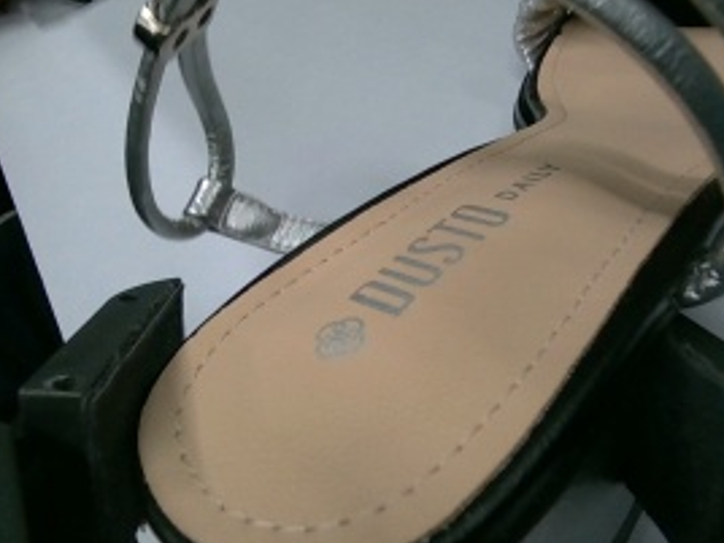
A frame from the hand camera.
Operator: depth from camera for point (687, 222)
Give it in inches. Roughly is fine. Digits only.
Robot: 3
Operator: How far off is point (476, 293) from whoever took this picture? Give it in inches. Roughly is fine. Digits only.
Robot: 3
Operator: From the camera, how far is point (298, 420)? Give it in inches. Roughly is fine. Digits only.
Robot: 3
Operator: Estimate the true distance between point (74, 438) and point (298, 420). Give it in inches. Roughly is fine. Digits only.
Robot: 1
